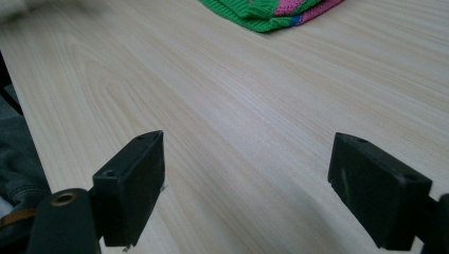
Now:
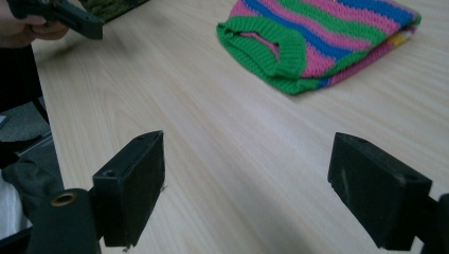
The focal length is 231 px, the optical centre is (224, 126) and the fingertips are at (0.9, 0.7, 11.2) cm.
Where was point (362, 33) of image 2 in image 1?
out of view
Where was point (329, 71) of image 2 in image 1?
[301, 6]
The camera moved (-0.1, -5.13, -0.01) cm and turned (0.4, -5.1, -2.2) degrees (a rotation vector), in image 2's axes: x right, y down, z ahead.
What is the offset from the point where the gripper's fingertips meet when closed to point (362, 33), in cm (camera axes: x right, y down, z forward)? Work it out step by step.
Same point in image 1: out of view, so can't triangulate
Depth by eye ≈ 19.1 cm
Right of the camera ≈ 11.6 cm
Down from the camera ≈ -7.8 cm
From the fingertips = (right, down, depth) - fingertips = (11.6, -7.8, 19.1) - (0.9, 0.7, 11.2) = (10.7, -8.5, 7.9) cm
Between the fingers? no
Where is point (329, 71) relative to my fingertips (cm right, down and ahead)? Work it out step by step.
Same point in image 1: (301, 6)
Lens distortion: small
With the camera's turn undone = (301, 6) rotated by (-0.4, 5.1, 2.2) degrees = (329, 7)
Shift in y = 7 - 71 = -64 px
Pixels from centre = 7 - 126 = -119 px
Depth = (focal length * move down - pixels from centre * move ahead) / shift = (231 * (-5.13) - (-119) * (-0.01)) / (-64) = (-1185.03 - 1.19) / (-64) = -1186.22 / (-64) = 18.5 cm
Right of the camera ≈ 8.6 cm
Down from the camera ≈ -4.5 cm
From the fingertips = (right, down, depth) - fingertips = (8.6, -4.5, 18.5) - (0.9, 0.7, 11.2) = (7.7, -5.2, 7.3) cm
Between the fingers? no
